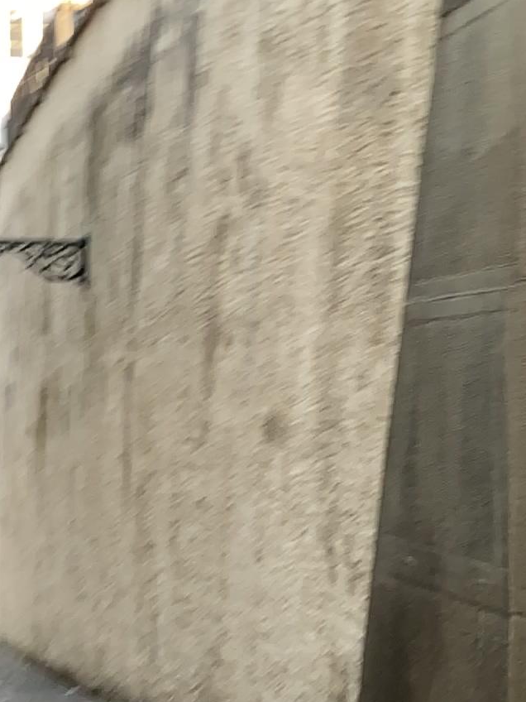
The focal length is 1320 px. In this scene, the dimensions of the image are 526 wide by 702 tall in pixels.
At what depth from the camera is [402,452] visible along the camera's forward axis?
4.56 meters

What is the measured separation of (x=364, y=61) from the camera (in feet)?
16.5

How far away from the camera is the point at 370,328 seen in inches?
193

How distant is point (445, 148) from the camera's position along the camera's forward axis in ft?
13.9

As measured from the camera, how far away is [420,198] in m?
4.46

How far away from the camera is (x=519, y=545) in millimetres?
3442
